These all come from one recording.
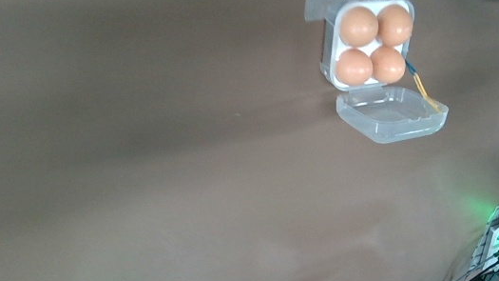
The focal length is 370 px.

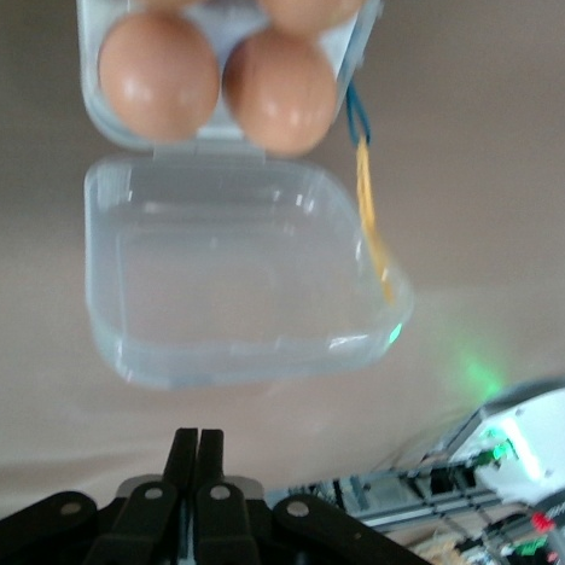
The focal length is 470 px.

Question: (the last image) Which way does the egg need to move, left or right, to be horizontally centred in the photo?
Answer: right

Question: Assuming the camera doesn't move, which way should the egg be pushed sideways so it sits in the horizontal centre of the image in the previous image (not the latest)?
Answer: left

